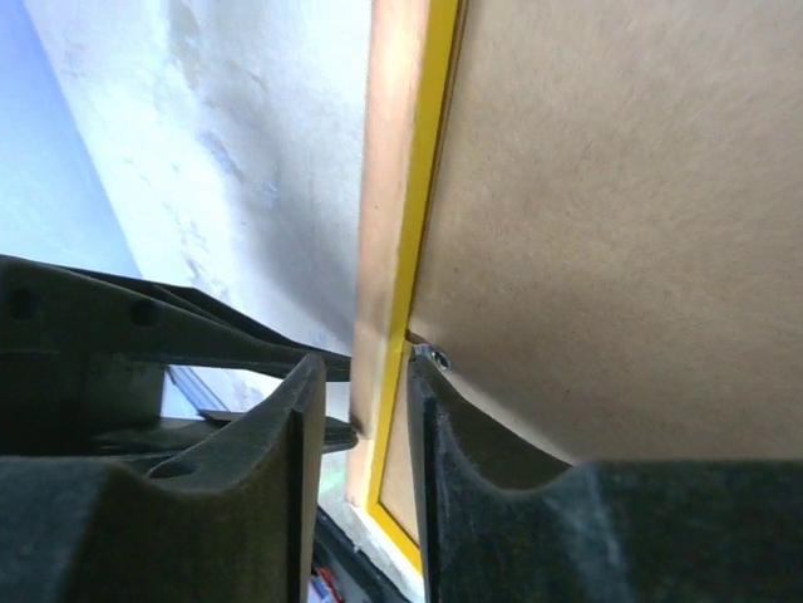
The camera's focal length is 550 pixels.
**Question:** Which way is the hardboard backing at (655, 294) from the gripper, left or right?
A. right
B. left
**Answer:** A

